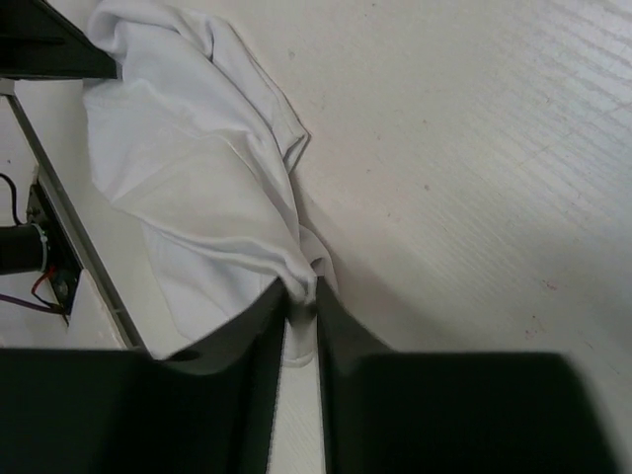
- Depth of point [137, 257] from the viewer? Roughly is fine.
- I'd say 15 in.
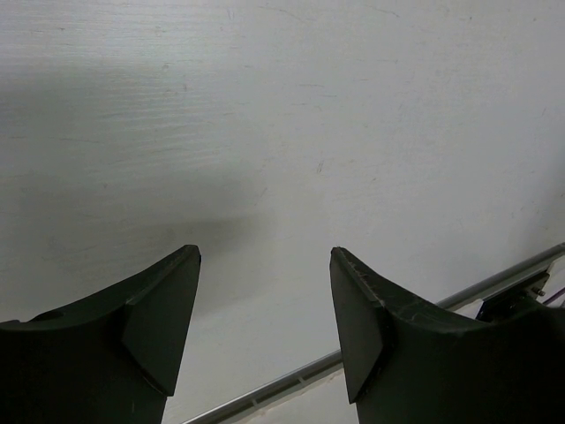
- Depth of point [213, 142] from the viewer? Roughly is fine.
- I'd say 7 in.
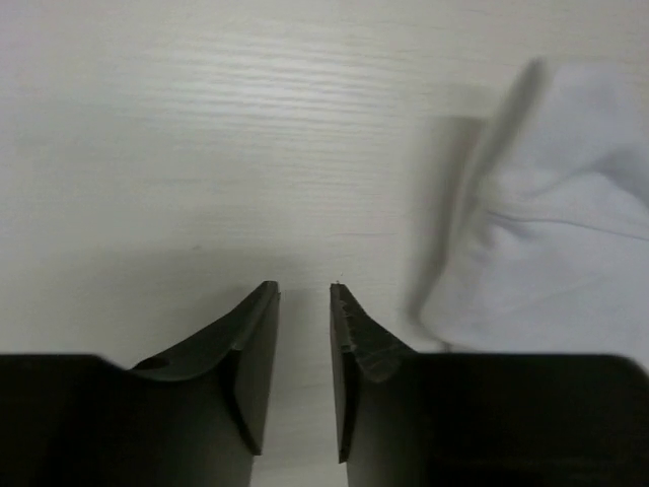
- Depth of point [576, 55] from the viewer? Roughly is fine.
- I'd say 8 in.
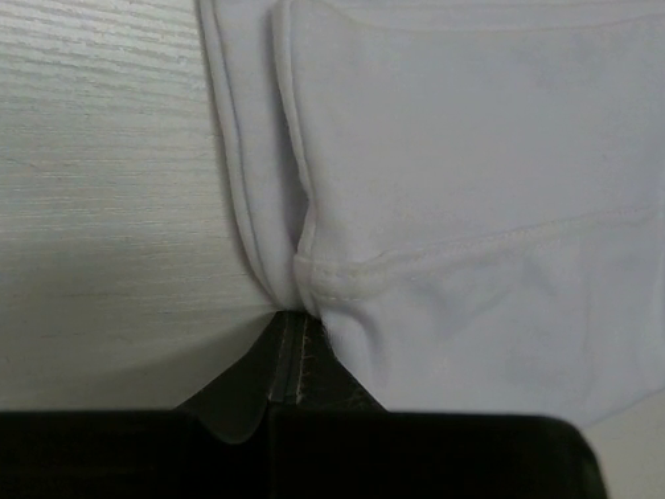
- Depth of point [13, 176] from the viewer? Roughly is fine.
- I'd say 4 in.
